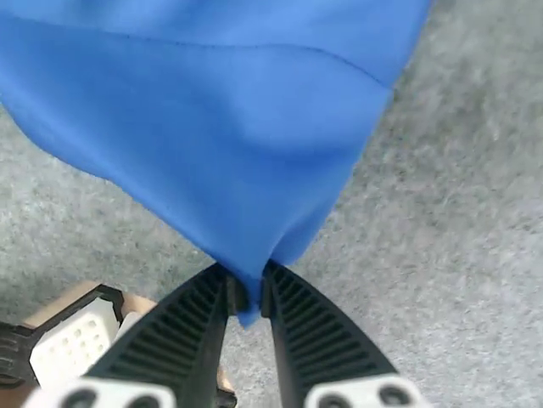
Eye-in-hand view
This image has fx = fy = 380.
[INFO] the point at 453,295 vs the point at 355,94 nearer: The point at 355,94
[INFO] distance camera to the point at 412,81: 192 mm
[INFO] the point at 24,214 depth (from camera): 213 mm
